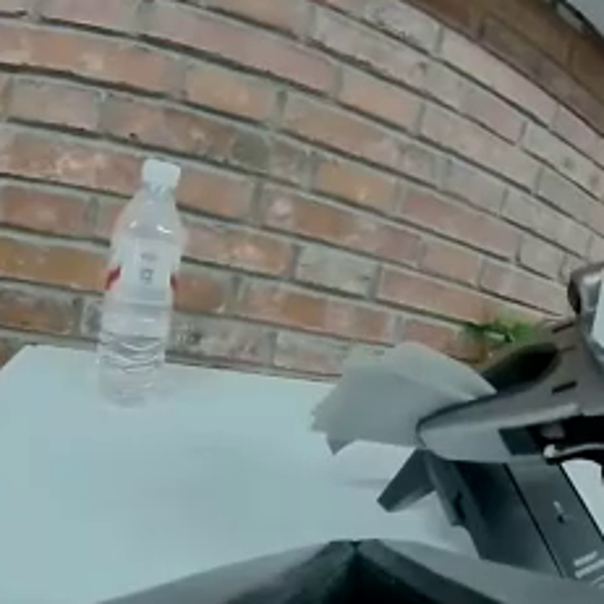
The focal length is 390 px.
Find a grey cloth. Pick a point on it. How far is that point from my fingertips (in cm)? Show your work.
Where the fingertips would meet: pixel (375, 533), depth: about 11.0 cm
Grey cloth: pixel (380, 396), depth: about 24.1 cm
Ahead = object depth - fingertip depth = 24.1 - 11.0 = 13.1 cm
Right of the fingertips: about 1.2 cm
Down from the fingertips: about -2.6 cm
Distance = sqrt(ahead^2 + right^2 + down^2) = sqrt(13.1^2 + 1.2^2 + (-2.6)^2) = 13.4 cm
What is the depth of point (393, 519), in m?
0.317
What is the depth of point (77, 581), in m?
0.173
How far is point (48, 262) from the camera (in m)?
0.386
